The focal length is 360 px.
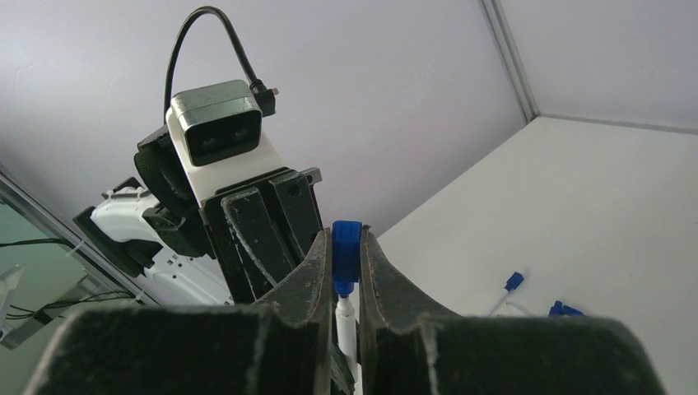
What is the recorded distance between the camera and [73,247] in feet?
2.264

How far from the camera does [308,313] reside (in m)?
0.070

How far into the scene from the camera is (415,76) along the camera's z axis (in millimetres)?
823

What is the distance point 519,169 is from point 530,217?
0.538 feet

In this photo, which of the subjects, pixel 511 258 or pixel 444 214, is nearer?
pixel 511 258

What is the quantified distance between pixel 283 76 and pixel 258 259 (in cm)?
62.0

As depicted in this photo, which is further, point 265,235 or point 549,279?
point 549,279

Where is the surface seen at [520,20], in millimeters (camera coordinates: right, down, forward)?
(372, -392, 777)

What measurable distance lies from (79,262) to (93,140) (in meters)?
0.247

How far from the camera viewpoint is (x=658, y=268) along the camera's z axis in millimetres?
447

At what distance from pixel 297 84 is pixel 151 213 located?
0.490 meters

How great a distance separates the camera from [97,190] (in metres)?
0.697

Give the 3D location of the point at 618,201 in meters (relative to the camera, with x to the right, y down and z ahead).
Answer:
(0.424, 0.006, 0.560)

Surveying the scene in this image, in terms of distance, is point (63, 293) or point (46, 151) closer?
point (46, 151)

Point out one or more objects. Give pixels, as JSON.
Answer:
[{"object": "dark blue pen cap", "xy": [345, 247]}]

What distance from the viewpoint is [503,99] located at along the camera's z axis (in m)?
0.908

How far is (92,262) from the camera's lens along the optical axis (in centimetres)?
70.9

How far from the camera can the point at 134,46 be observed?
645 millimetres
